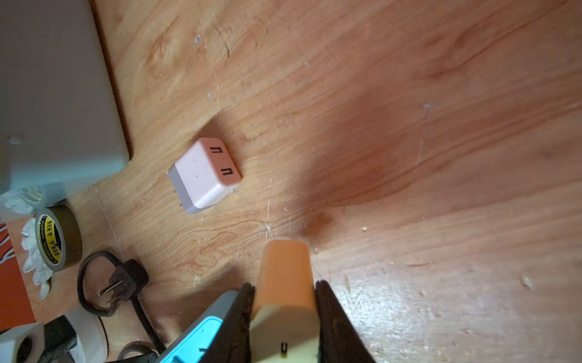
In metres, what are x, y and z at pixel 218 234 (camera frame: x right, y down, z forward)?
(-0.060, 0.049, 0.186)

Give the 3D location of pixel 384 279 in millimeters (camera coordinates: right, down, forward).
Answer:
(61, 59, 125)

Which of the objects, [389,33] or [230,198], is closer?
[389,33]

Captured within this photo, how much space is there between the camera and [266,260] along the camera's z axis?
0.095m

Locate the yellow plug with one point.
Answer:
[285, 261]

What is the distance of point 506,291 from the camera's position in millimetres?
100

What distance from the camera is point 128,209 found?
0.824ft

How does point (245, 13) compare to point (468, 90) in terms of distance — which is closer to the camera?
point (468, 90)

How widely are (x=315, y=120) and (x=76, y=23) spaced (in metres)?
0.258

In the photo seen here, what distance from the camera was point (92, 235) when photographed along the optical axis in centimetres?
30.9

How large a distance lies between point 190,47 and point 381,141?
0.169 metres

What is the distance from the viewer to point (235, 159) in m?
0.166

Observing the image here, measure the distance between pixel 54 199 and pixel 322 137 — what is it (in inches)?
15.18

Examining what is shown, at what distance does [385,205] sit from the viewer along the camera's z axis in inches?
4.71

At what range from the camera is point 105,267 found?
0.994 feet

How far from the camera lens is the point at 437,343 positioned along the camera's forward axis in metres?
0.116

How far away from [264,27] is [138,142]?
0.585 feet

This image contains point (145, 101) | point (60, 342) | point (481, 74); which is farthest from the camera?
point (60, 342)
